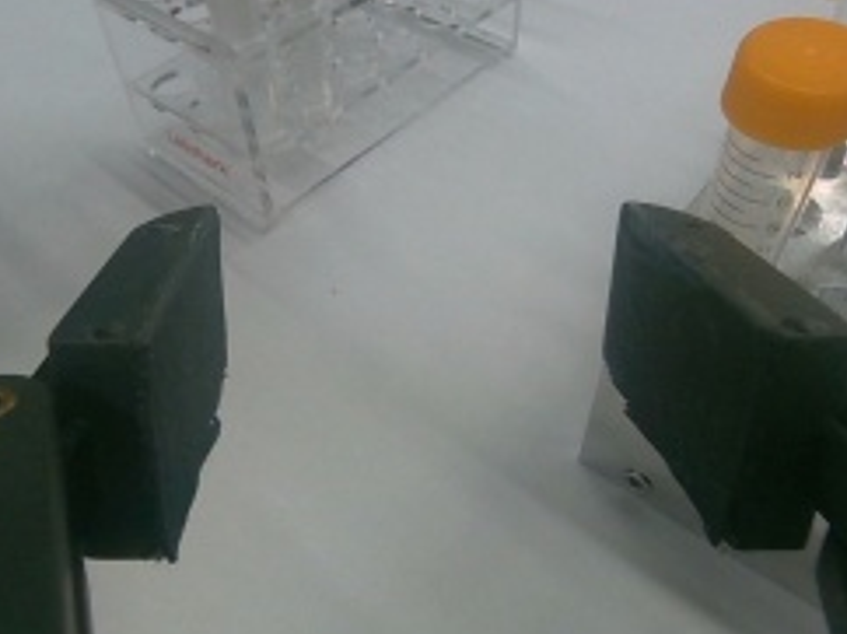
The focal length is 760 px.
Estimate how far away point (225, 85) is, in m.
0.24
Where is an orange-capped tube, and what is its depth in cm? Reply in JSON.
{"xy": [810, 64], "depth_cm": 11.5}
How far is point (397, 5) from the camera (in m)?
0.31
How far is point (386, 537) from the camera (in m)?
0.20
